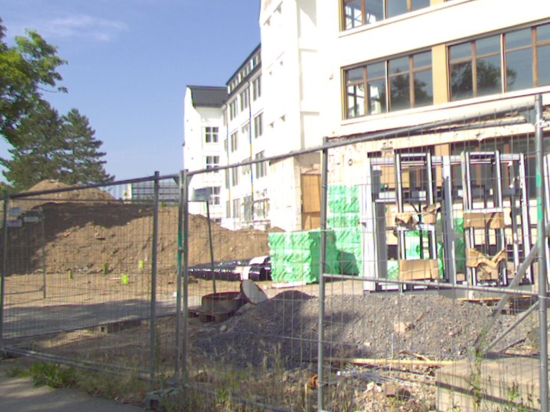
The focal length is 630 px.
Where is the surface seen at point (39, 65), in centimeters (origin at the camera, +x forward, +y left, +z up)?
(2545, 877, 516)

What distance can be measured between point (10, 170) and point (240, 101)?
30.1 metres

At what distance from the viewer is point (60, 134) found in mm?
83836

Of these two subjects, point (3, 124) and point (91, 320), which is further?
point (3, 124)

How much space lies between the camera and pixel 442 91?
2635cm

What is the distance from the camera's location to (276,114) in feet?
151

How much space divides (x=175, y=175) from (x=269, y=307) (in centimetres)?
365

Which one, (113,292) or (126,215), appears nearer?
(113,292)

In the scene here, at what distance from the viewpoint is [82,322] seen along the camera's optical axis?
1141 centimetres

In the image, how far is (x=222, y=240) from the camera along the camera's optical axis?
69.3 ft

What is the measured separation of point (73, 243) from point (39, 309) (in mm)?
9560

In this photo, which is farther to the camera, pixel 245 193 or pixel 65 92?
pixel 245 193

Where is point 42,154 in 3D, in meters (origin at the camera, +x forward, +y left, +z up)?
(83.59, 28.44, 6.23)

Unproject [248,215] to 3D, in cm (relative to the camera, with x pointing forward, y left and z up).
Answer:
(7214, 273, -103)

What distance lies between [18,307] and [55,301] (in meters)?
0.75

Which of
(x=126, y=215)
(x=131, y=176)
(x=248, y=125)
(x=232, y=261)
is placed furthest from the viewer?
(x=248, y=125)

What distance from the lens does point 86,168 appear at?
8286 centimetres

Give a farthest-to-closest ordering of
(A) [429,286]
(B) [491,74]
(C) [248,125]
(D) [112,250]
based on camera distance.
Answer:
(C) [248,125] → (B) [491,74] → (D) [112,250] → (A) [429,286]

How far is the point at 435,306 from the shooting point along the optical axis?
762 cm

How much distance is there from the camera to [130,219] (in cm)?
2450

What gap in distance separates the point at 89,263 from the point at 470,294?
15618mm

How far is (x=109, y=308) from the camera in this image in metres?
13.5

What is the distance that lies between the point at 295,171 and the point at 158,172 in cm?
3730
